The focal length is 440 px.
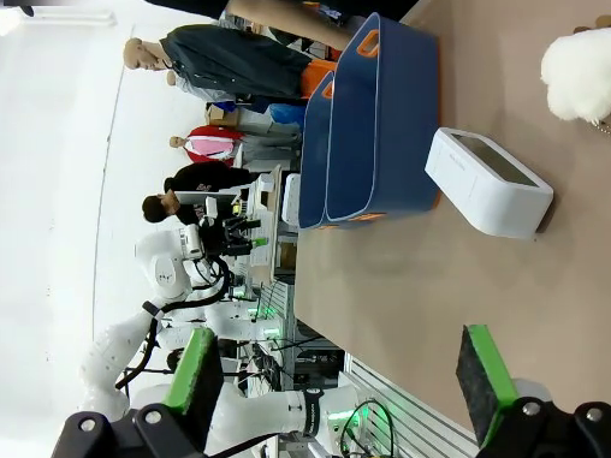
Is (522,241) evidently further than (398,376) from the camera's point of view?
No

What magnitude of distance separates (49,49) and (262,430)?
15.291 ft

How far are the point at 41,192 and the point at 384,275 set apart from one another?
14.315ft

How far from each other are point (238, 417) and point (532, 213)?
897 millimetres

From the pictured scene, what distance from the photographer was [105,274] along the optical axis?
4.166 meters

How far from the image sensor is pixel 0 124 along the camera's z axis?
12.386 ft

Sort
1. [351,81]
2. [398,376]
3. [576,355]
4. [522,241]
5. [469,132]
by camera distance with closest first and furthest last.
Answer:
[576,355], [522,241], [469,132], [398,376], [351,81]

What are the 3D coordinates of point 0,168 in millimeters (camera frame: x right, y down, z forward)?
(-3234, -607, 3789)

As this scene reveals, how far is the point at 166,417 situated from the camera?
10.8 cm

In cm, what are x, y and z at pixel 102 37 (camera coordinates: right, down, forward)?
(-224.4, -206.9, 410.3)

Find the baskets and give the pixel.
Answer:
(373, 125)

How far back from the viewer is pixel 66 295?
13.245 ft

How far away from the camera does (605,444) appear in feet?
0.256

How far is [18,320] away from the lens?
12.664ft

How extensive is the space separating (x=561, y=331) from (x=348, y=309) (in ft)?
1.779

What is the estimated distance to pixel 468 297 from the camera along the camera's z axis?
0.453 metres

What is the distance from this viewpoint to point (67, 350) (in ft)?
13.224

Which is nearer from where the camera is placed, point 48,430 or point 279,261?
point 279,261
